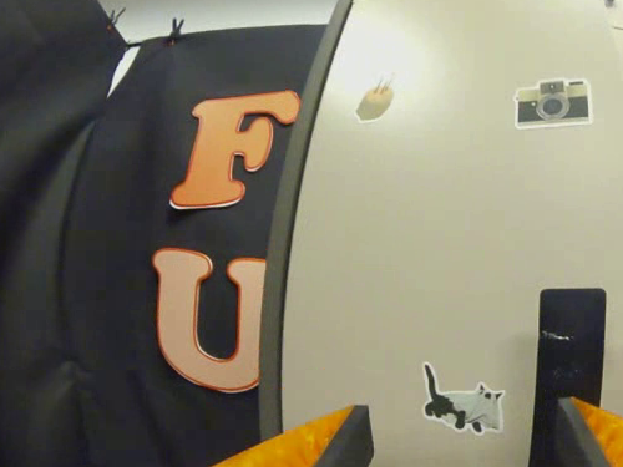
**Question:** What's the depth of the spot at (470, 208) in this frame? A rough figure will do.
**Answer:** about 27 cm

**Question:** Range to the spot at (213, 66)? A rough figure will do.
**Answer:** about 95 cm

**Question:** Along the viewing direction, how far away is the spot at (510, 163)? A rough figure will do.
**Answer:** about 27 cm

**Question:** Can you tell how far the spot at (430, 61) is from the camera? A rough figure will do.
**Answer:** about 32 cm

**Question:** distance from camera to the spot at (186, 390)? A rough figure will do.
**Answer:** about 80 cm

